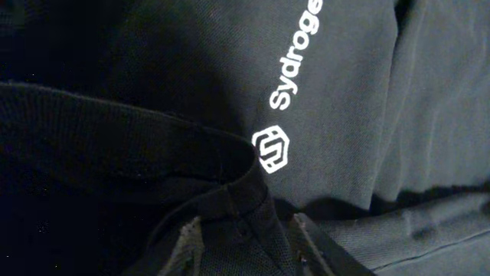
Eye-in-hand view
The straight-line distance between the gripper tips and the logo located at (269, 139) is 4.4 cm.
